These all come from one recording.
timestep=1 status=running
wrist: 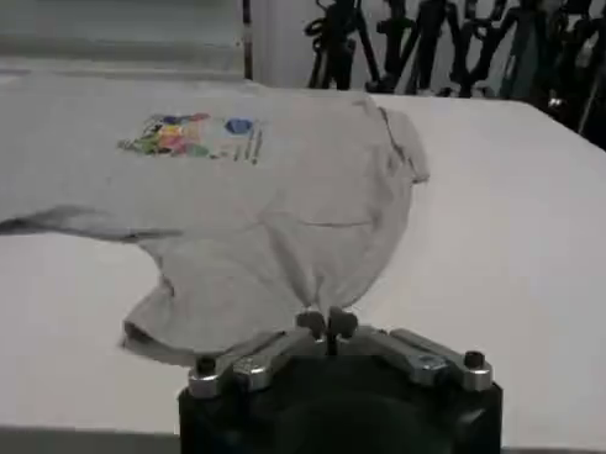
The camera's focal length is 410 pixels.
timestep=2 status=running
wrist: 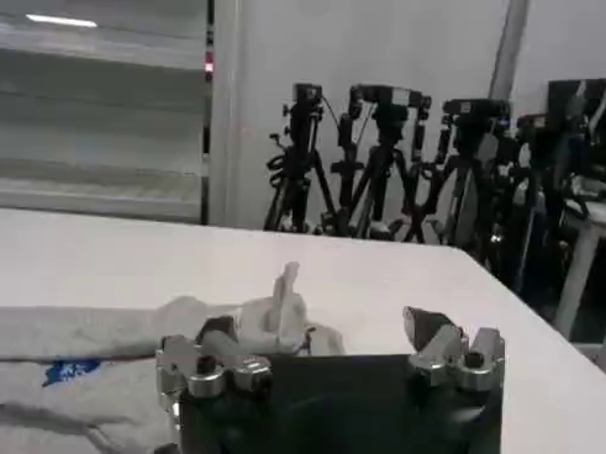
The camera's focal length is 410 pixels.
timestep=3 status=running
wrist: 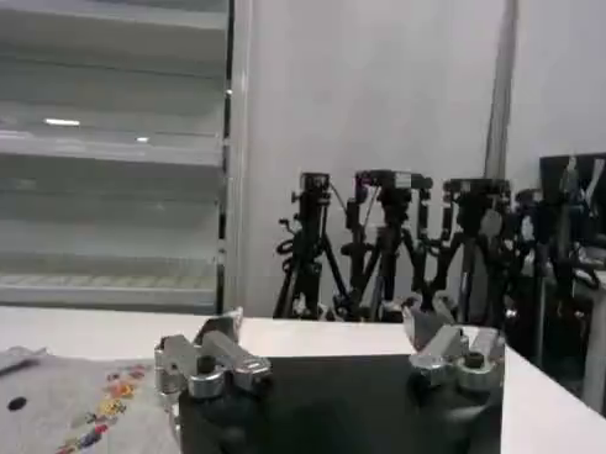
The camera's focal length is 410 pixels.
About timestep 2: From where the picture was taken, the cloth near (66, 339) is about 34.2 centimeters away.
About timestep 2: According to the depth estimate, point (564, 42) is 165.4 centimeters from the camera.
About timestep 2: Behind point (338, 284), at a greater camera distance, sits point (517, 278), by 75.4 centimeters.
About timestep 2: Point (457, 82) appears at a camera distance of 166.9 centimeters.
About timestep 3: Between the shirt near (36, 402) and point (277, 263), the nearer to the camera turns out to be the shirt near (36, 402).
